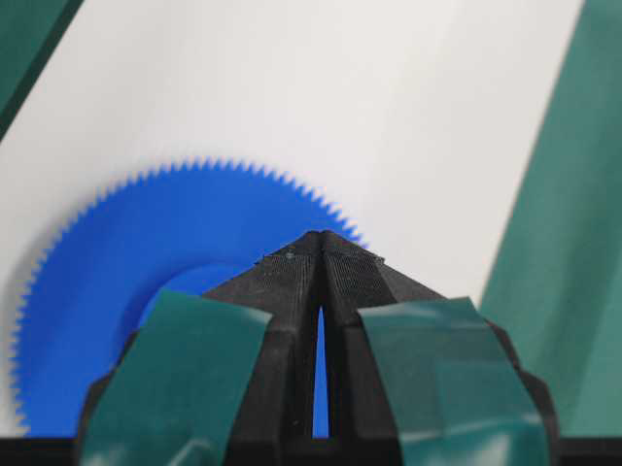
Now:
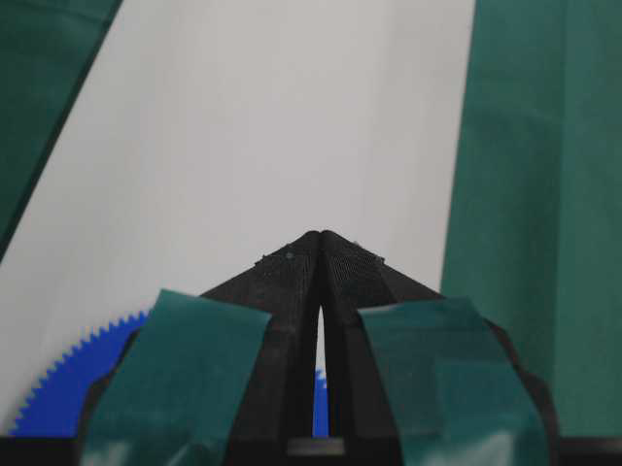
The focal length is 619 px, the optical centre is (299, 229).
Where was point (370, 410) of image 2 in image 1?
on the gripper
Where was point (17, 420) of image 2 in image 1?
[50, 256]
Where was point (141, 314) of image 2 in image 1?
[199, 168]
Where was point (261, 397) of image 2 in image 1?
on the gripper
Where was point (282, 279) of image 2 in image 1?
on the gripper
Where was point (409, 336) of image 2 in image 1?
on the gripper
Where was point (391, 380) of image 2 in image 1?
on the gripper
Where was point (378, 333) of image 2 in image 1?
on the gripper
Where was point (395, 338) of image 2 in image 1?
on the gripper
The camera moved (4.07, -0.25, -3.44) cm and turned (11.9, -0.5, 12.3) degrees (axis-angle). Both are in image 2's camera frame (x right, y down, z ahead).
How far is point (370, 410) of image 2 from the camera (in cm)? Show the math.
Match in image 1: it moves with the camera, so can't triangulate
Depth ≈ 7.1 cm
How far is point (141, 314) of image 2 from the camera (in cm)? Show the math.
Match in image 1: (199, 168)
Lens distortion: small
Without the rotation = (199, 168) rotated by (-11.9, 0.5, -12.3) degrees = (207, 318)
Shift in x = 207 - 141 = 66 px
Pixels from centre = 207 - 299 = -92 px
Depth = (focal length · move right - pixels from centre · move ahead) / shift = (619 · 4.07 - (-92) · (-3.44)) / 66 = (2519.33 - 316.48) / 66 = 2202.85 / 66 = 33.4 cm
